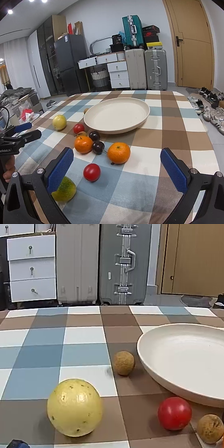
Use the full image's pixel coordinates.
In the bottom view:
Operator: The yellow round fruit at (75, 407): how wide? No need to be exact. Spell it out.
Robot: five centimetres
Operator: The empty cream plate at (209, 364) — depth? No need to be exact. Spell it out.
Robot: thirty-four centimetres
Operator: What's the camera's distance to the yellow round fruit at (75, 407)? No need to be exact. Spell it out.
Robot: nineteen centimetres
Operator: how far between the yellow round fruit at (75, 407) and the empty cream plate at (209, 364)
No need to be exact. Spell it out.
Robot: twenty-two centimetres
